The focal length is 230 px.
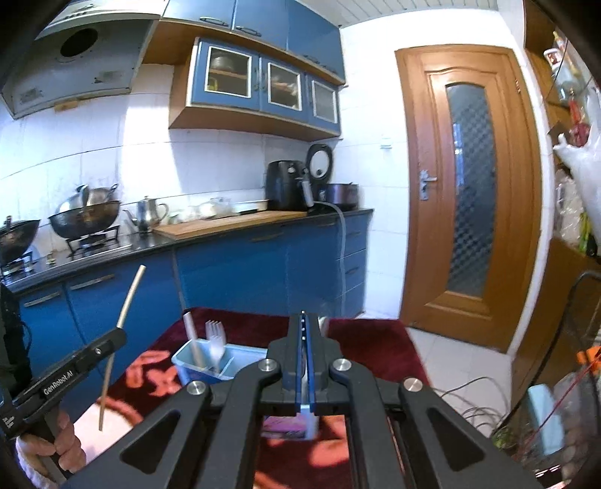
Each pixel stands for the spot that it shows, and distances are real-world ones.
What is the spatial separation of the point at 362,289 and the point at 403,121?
1204mm

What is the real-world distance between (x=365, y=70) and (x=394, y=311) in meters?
1.765

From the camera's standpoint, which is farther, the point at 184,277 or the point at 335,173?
the point at 335,173

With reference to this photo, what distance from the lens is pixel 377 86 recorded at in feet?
3.829

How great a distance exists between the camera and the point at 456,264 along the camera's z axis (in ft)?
3.775

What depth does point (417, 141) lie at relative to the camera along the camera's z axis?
44.13 inches

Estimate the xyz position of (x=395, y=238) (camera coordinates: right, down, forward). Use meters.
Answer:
(0.617, -0.149, 1.416)

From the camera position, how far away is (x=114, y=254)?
1.592ft

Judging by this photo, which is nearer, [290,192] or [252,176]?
[290,192]

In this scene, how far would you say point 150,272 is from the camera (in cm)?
58.5

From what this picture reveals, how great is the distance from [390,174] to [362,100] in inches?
22.96

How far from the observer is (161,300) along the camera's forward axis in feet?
2.044

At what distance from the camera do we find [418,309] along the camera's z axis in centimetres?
137.3

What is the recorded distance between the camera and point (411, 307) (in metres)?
1.405

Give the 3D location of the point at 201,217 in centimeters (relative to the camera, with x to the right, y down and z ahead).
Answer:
(-46.1, -20.0, 98.0)

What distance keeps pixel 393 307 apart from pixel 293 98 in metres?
1.520

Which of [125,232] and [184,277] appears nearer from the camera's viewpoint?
[184,277]

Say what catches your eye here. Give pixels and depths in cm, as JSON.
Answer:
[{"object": "blue box", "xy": [210, 359], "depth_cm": 30.1}, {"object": "counter", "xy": [263, 222], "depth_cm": 85.5}]
